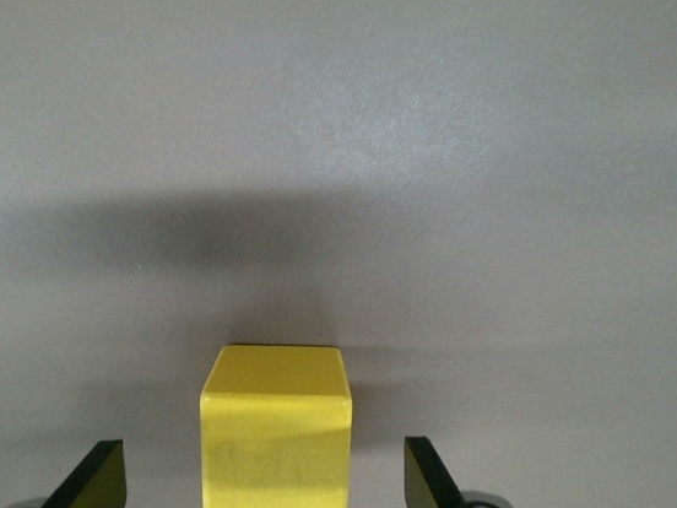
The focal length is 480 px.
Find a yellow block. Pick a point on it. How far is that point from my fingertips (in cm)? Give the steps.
Where the fingertips would meet: pixel (264, 447), depth ≈ 16.4 cm
Yellow block: pixel (275, 401), depth ≈ 16.1 cm
Forward = object depth − fingertip depth = 16.1 − 16.4 = -0.3 cm
Right of the fingertips ≈ 0.4 cm
Down from the fingertips ≈ -1.7 cm
Total distance = √(forward² + right² + down²) = √((-0.3)² + 0.4² + (-1.7)²) = 1.8 cm
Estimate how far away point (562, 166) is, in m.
0.183
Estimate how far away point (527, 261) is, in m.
0.191
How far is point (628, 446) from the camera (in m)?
0.206
